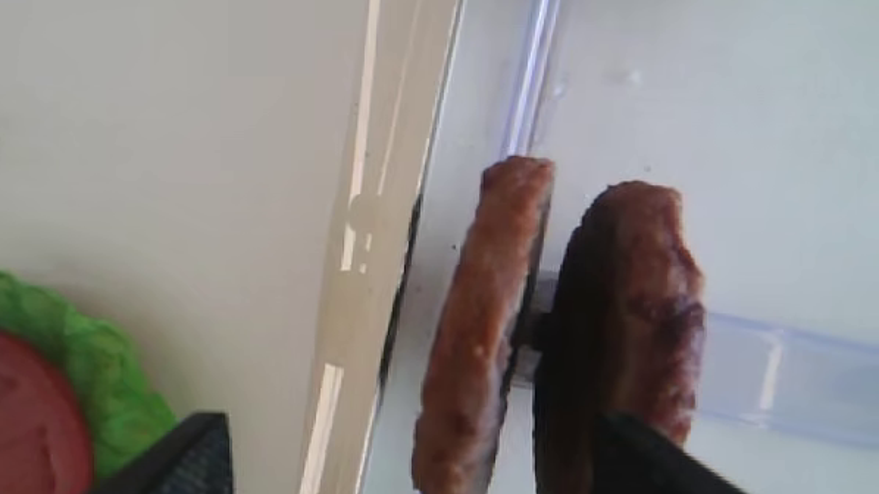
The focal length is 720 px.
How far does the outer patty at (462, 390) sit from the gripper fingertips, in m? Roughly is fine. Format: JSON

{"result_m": 0.02}

